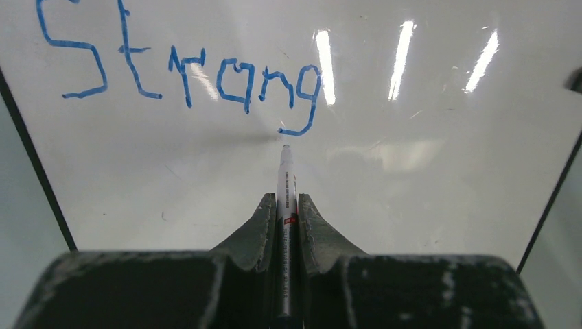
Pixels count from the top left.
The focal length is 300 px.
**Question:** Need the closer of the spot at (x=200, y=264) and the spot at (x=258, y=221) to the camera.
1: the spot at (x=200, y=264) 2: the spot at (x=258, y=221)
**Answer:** 1: the spot at (x=200, y=264)

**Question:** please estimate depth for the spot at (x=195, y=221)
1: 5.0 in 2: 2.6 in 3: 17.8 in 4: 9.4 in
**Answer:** 4: 9.4 in

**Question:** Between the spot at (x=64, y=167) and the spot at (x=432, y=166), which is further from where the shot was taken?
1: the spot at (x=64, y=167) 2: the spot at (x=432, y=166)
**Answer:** 2: the spot at (x=432, y=166)

